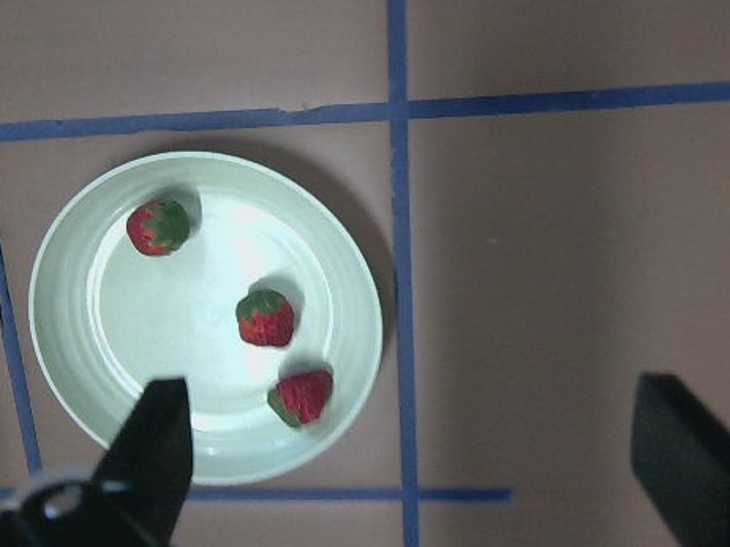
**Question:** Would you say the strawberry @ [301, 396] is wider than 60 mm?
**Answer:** No

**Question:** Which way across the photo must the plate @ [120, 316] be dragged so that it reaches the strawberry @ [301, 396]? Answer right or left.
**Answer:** Right

